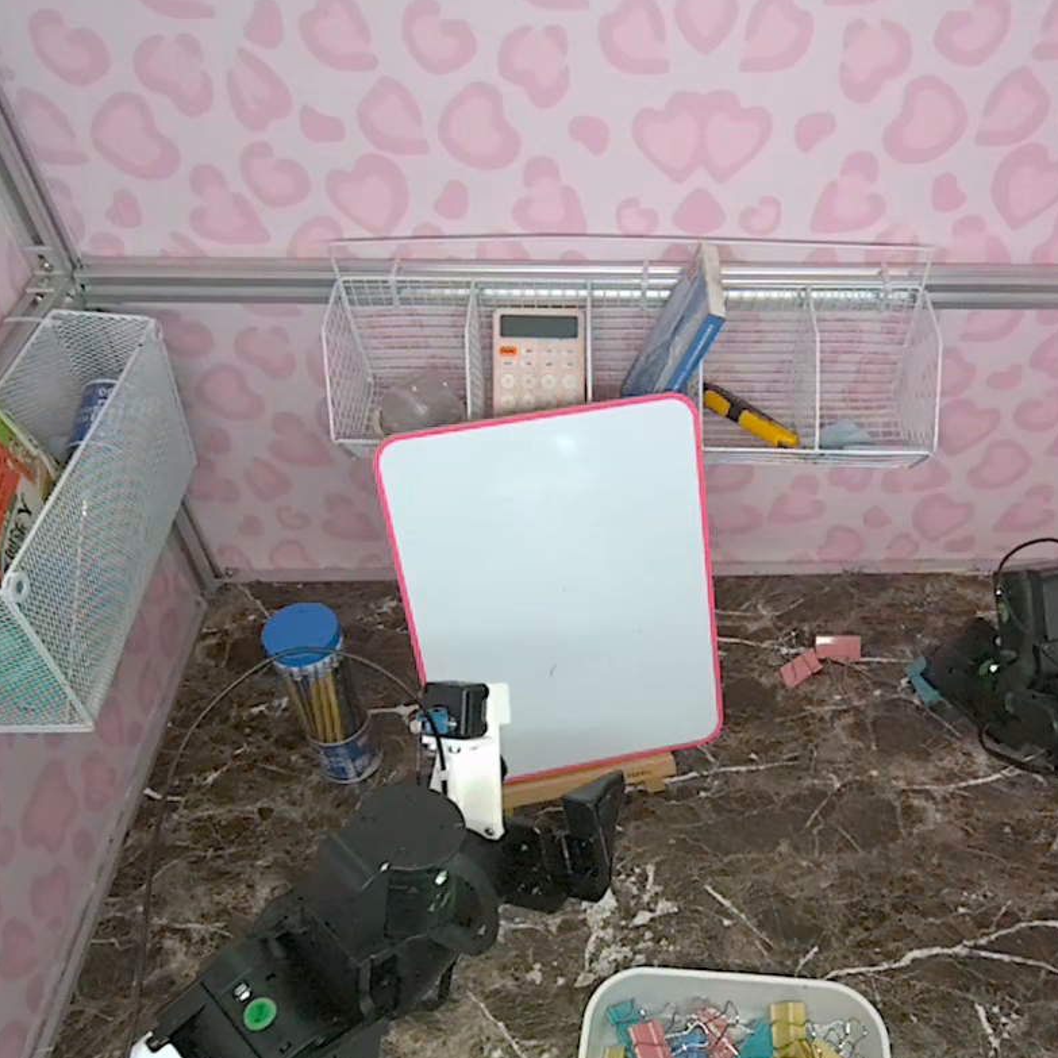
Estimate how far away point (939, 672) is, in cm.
82.2
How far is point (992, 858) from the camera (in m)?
0.985
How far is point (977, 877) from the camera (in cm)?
97.2
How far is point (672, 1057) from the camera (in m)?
0.812
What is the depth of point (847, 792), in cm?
103.3
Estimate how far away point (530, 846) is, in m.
0.589
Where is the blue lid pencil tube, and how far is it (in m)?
(303, 641), 0.906 m
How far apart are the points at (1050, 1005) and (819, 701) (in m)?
0.374
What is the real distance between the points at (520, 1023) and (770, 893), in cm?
26.0
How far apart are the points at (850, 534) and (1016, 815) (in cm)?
40.0
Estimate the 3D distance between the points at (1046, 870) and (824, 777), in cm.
22.8
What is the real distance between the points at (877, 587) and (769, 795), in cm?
33.2
